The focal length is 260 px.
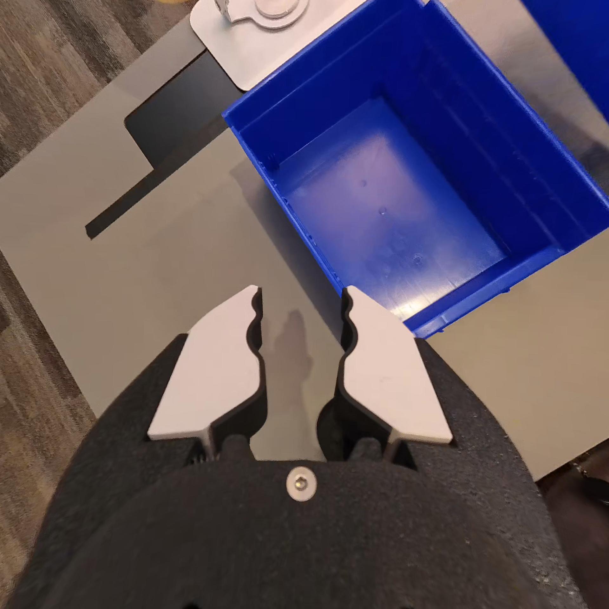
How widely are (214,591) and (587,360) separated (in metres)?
0.412

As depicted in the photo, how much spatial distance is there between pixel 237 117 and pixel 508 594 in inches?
13.05

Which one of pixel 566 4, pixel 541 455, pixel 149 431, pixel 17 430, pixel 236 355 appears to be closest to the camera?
pixel 149 431

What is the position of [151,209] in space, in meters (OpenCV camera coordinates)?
(-0.218, -0.136, 0.365)

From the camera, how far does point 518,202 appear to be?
0.858ft

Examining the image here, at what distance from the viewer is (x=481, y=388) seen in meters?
0.298

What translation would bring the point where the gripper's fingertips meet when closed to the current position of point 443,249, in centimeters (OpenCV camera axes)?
(17.0, -5.9, 16.7)

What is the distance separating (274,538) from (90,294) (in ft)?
1.483

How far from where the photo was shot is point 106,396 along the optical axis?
1.182ft

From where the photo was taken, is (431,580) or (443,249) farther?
(443,249)

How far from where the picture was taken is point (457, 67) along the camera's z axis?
0.239 metres

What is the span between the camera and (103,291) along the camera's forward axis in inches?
14.51

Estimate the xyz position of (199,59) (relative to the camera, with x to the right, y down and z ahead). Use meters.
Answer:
(-0.150, -0.350, 0.366)

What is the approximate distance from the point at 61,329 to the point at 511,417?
1.988ft

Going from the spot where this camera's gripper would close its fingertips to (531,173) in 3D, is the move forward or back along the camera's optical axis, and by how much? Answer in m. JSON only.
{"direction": "forward", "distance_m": 0.092}

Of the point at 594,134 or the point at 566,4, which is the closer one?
the point at 566,4

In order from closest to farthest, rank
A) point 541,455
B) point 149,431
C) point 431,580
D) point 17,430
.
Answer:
point 431,580 → point 149,431 → point 541,455 → point 17,430

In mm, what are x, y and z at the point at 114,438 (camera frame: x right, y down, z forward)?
(-44, 31, 60)

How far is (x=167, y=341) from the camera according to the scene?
35.2cm

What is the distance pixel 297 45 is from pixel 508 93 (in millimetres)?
278

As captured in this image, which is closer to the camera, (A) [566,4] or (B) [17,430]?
(A) [566,4]

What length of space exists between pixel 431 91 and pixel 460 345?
285mm

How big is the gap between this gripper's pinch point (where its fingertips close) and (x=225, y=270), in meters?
0.232

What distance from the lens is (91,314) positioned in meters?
0.369

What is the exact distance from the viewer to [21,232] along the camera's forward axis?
39.2 cm

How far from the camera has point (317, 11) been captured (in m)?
0.342

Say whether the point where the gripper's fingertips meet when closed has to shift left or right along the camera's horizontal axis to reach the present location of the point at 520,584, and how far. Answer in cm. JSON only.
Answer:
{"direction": "right", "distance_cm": 3.4}
